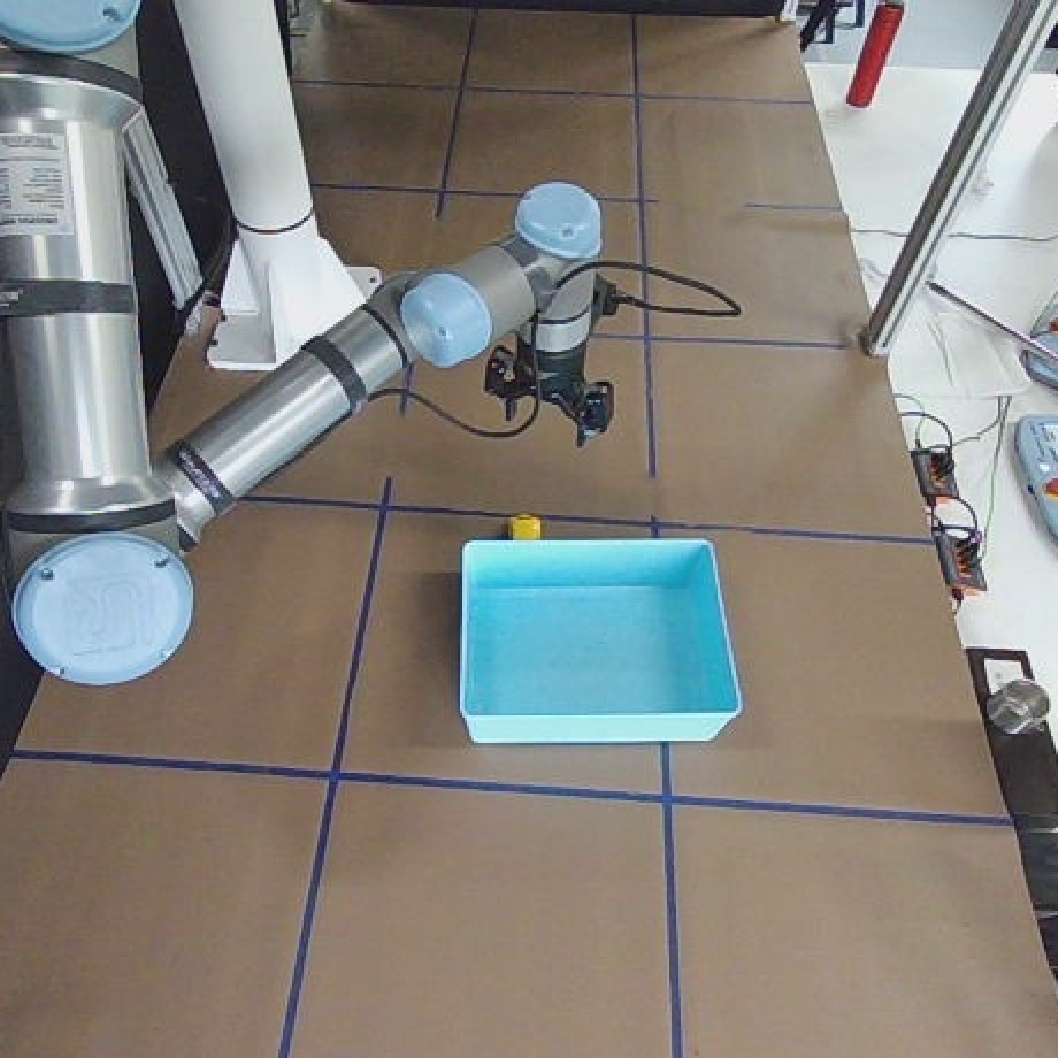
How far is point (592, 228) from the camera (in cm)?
73.2
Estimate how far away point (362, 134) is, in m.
1.834
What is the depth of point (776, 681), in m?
1.095
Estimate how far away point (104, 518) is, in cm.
59.2
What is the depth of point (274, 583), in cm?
117.8
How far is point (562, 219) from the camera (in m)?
0.727
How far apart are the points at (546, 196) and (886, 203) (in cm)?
146.1
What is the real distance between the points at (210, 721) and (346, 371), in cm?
51.0
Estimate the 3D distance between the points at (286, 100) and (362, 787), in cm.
91.4
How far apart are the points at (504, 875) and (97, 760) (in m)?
0.513
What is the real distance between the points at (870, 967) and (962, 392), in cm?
105.3
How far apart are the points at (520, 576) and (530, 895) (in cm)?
40.8
